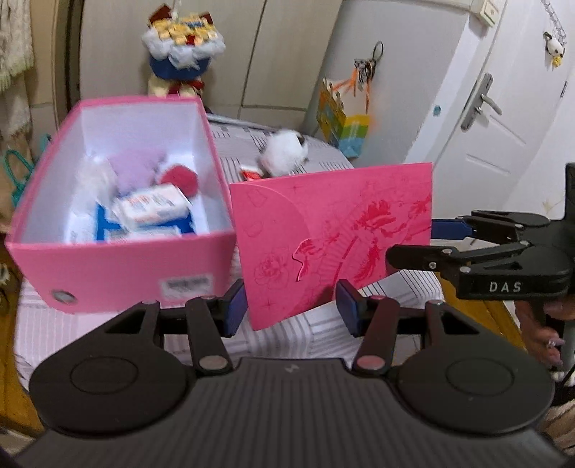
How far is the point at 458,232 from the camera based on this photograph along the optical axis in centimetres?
21.3

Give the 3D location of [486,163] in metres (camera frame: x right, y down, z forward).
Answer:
(0.834, -0.247, 0.898)

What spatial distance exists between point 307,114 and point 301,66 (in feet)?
0.867

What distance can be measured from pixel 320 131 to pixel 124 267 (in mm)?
1098

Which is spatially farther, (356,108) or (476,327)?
(356,108)

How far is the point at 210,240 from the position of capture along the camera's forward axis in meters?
0.197

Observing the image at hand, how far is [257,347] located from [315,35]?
1211 mm

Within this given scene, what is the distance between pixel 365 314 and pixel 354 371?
1.90 inches

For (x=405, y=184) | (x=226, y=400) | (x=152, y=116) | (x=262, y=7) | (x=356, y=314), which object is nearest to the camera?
(x=226, y=400)

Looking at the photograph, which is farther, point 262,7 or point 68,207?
point 262,7

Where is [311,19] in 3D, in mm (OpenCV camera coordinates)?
(93, -873, 914)

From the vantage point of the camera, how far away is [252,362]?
0.200ft

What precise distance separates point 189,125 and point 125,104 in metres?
0.116

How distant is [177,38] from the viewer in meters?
0.584

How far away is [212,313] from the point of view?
0.343ft

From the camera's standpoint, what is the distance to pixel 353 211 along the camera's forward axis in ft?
0.557

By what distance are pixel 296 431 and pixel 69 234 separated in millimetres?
353

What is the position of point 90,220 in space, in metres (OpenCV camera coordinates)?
(-0.261, -0.002, 0.280)

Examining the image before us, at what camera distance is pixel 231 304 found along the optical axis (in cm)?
11.4

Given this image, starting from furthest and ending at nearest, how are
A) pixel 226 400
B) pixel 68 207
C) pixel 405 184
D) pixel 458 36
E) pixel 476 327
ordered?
pixel 458 36
pixel 68 207
pixel 405 184
pixel 476 327
pixel 226 400

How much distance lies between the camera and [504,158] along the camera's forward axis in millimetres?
911

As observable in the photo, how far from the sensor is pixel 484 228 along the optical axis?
0.638 ft
